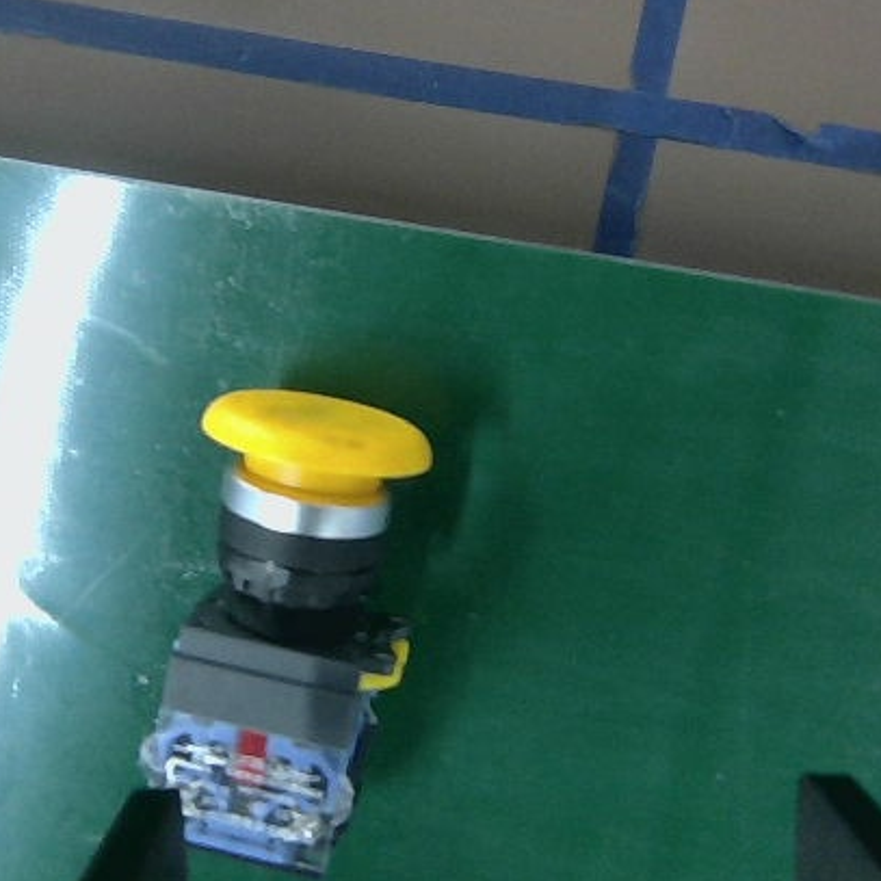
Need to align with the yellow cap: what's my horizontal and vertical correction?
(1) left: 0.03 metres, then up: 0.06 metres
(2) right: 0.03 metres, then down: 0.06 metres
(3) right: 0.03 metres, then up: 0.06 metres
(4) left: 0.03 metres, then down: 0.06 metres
(1)

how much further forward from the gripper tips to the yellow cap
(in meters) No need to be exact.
0.01 metres

